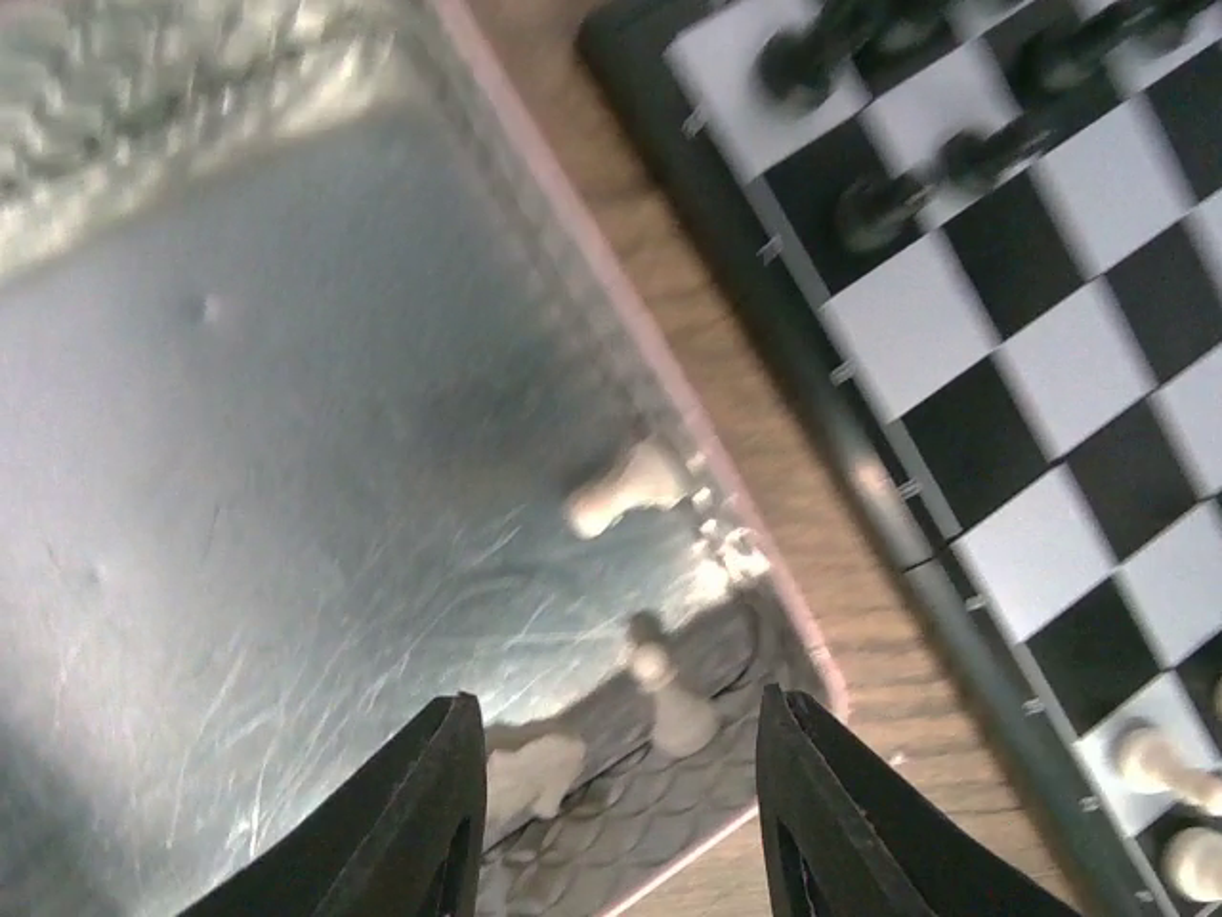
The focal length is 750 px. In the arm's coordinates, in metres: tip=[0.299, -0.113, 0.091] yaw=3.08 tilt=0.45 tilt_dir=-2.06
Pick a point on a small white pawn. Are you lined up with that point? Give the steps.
Small white pawn: at (646, 482)
Going straight down, the gripper lands at: (557, 607)
Error right in the picture ≈ 0.018 m
Error up in the picture ≈ 0.029 m
Picture right, in the arm's axes = (cos(yaw), sin(yaw)) = (cos(3.08), sin(3.08)) = (-0.998, 0.062)
Picture up, in the arm's axes = (-sin(yaw), cos(yaw)) = (-0.062, -0.998)
Move = error right × picture right + error up × picture up = 0.018 × (-0.998, 0.062) + 0.029 × (-0.062, -0.998) = (-0.020, -0.028) m
Goal = tip + move = (0.299, -0.113) + (-0.020, -0.028) = (0.279, -0.141) m
Distance to move = √((-0.020)² + (-0.028)²) = 0.034 m
Lined up (within 0.02 m)? 0.034 ≥ 0.02, so no
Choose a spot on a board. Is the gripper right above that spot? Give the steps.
Board: at (1003, 371)
Going straight down, the gripper lands at: (557, 607)
Error right in the picture ≈ 0.105 m
Error up in the picture ≈ 0.054 m
Picture right, in the arm's axes = (cos(yaw), sin(yaw)) = (cos(3.08), sin(3.08)) = (-0.998, 0.062)
Picture up, in the arm's axes = (-sin(yaw), cos(yaw)) = (-0.062, -0.998)
Move = error right × picture right + error up × picture up = 0.105 × (-0.998, 0.062) + 0.054 × (-0.062, -0.998) = (-0.108, -0.047) m
Goal = tip + move = (0.299, -0.113) + (-0.108, -0.047) = (0.191, -0.160) m
Distance to move = √((-0.108)² + (-0.047)²) = 0.118 m
Lined up (within 0.02 m)? 0.118 ≥ 0.02, so no
